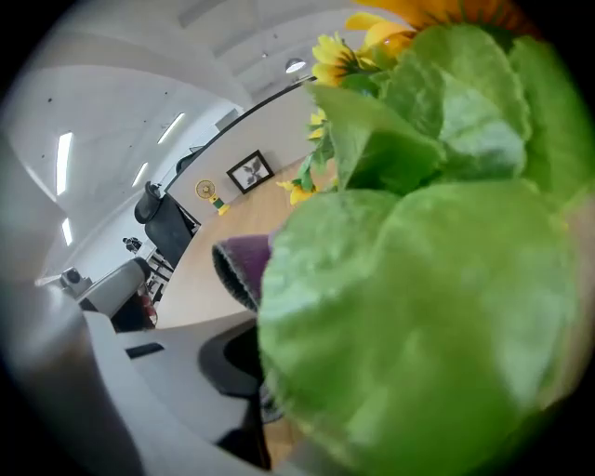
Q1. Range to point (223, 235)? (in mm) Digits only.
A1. 354

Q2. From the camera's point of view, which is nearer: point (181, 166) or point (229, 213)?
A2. point (229, 213)

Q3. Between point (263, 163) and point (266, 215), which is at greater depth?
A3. point (263, 163)

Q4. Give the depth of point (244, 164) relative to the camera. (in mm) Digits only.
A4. 468

